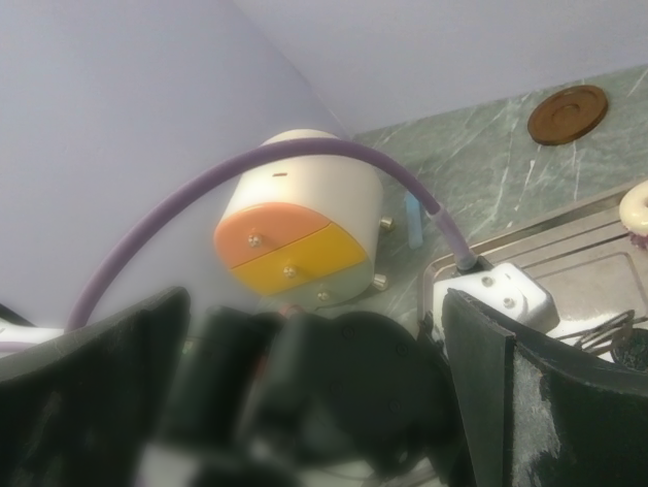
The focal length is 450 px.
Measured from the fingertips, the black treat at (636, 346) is 0.41 m away.
